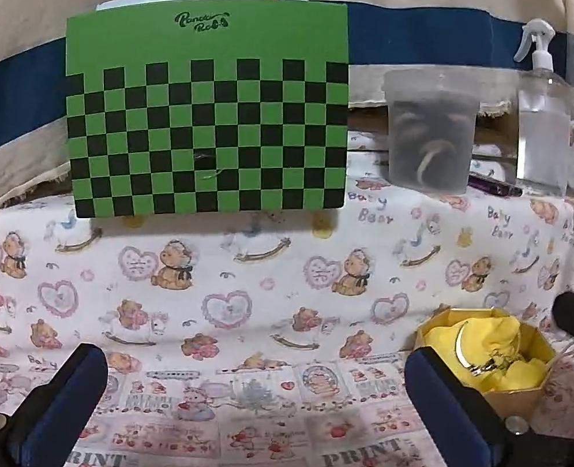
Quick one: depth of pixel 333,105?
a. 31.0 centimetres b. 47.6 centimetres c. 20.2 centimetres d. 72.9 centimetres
c. 20.2 centimetres
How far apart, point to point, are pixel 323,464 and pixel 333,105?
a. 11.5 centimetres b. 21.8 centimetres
b. 21.8 centimetres
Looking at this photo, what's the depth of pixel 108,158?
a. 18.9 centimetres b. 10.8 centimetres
a. 18.9 centimetres
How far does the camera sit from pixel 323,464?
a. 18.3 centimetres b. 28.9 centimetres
a. 18.3 centimetres
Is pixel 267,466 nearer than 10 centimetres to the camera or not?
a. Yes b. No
b. No
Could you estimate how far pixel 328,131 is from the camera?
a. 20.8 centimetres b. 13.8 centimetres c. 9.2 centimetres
a. 20.8 centimetres
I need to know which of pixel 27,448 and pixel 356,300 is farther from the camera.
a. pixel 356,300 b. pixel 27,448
a. pixel 356,300
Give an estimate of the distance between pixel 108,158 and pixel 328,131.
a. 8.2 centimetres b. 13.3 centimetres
b. 13.3 centimetres
